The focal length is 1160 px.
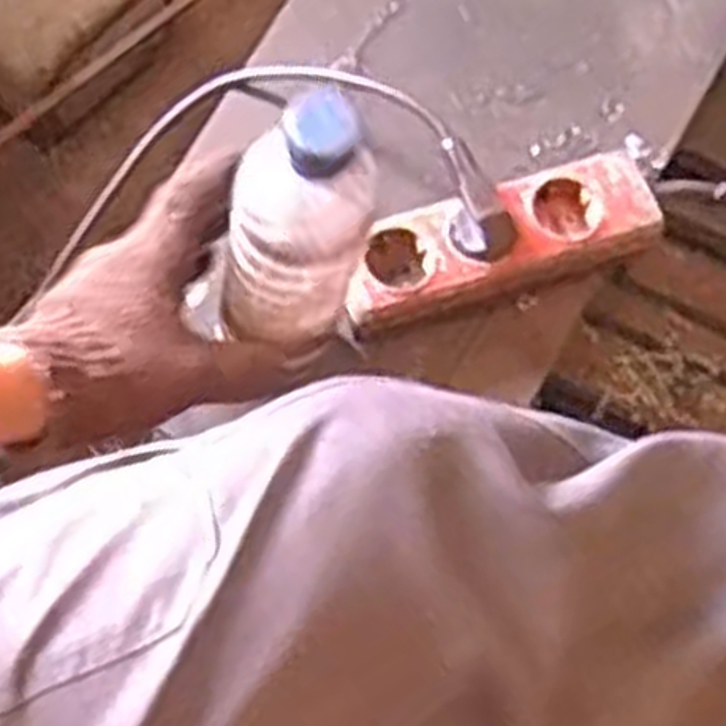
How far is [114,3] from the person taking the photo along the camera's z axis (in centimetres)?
106.6

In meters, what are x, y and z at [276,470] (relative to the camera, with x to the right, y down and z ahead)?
(-0.029, 0.037, 0.391)

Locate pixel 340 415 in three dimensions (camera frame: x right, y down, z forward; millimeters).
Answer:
(-8, 19, 407)

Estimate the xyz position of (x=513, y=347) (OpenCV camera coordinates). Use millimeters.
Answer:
(91, -6, 762)

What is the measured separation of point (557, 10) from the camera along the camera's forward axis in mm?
830

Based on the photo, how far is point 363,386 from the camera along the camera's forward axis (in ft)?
1.400

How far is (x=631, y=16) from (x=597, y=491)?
1.564 feet

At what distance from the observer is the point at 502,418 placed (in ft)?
1.509

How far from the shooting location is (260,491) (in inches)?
15.26

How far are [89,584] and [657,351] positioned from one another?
27.50 inches

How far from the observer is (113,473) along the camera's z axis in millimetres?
411

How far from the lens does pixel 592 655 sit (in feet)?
1.520

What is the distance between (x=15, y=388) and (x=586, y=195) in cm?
39.2

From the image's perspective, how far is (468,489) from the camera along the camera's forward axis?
1.362ft

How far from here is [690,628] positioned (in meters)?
0.477
